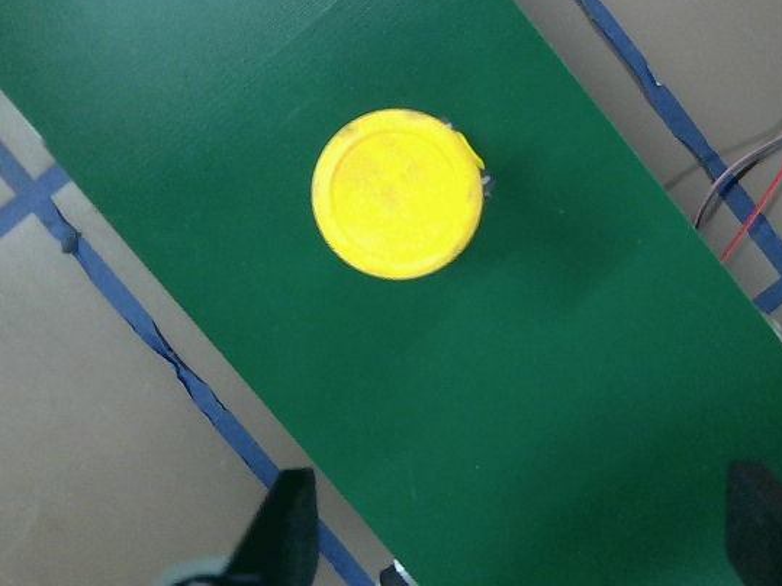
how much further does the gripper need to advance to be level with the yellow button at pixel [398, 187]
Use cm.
Around 2.1 centimeters forward.
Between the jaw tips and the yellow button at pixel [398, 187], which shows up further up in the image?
In the image, the yellow button at pixel [398, 187] appears further up.
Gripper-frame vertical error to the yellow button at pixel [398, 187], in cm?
Move 6.9 centimeters up.
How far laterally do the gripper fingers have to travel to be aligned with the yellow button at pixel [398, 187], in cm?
3.0 centimeters left, more or less.
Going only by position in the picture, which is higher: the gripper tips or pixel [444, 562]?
In the picture, the gripper tips appear higher than pixel [444, 562].
